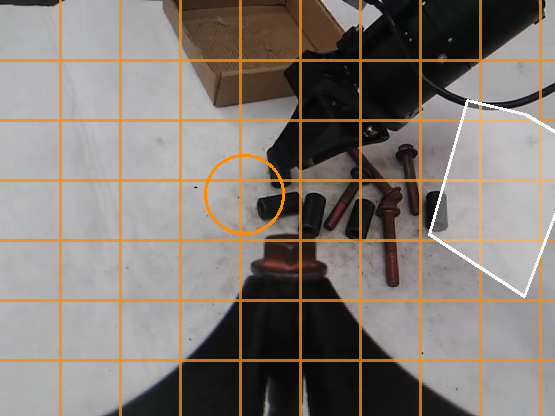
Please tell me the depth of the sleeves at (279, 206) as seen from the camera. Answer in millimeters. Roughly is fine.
I'd say 336 mm.
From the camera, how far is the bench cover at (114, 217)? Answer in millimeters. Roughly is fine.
Approximately 310 mm.
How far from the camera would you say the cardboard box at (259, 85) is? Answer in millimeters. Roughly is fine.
The camera is 402 mm from the cardboard box at (259, 85).
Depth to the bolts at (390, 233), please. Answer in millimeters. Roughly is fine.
Its depth is about 354 mm.
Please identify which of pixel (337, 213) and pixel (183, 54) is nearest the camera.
Pixel (337, 213) is closer.
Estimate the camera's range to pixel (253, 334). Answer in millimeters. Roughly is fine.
About 86 mm from the camera.
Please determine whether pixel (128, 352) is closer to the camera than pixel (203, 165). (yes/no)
yes
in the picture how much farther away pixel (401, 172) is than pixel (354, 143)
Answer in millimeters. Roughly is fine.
That's about 98 mm.
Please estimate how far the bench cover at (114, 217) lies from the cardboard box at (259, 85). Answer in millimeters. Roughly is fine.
It comes to 181 mm.
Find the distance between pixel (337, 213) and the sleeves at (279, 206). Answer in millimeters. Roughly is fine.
Roughly 51 mm in a straight line.
